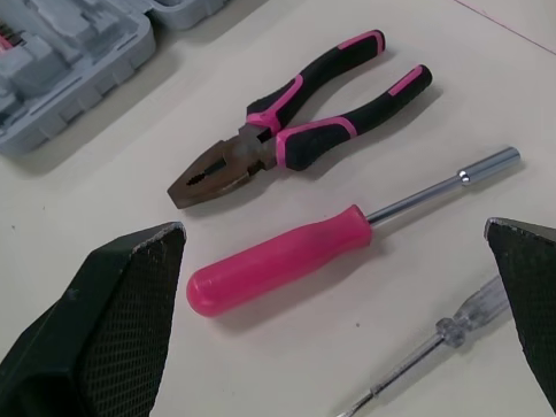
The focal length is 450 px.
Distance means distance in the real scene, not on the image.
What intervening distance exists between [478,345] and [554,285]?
0.132 m

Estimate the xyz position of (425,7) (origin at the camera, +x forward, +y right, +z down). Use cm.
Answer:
(29.1, 9.9, -13.5)

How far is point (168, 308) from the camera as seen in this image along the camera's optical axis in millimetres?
91

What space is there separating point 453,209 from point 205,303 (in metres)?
0.128

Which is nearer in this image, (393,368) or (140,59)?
(393,368)

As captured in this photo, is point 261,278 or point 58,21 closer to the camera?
point 261,278

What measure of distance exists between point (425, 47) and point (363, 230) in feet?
0.456

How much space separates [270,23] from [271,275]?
0.181 meters

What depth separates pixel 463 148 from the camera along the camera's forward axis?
0.236 metres

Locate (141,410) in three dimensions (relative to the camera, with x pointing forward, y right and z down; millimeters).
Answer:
(75, -22, 33)

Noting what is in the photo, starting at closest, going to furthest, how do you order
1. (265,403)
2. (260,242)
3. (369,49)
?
(265,403), (260,242), (369,49)

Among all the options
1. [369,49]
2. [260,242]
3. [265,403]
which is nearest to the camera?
[265,403]

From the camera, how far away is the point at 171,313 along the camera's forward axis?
92mm

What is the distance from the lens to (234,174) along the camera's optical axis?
0.750 feet

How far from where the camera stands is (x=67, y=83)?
280 millimetres

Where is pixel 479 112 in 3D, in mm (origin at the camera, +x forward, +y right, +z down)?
(246, 114, -55)

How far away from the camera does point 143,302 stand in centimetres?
7.7

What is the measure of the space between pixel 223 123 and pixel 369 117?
84mm

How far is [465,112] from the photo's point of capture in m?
0.247

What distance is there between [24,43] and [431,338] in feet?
0.960

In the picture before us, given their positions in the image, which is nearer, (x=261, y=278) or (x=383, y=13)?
(x=261, y=278)

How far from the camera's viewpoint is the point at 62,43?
0.292 meters

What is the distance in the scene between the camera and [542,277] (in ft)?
0.257
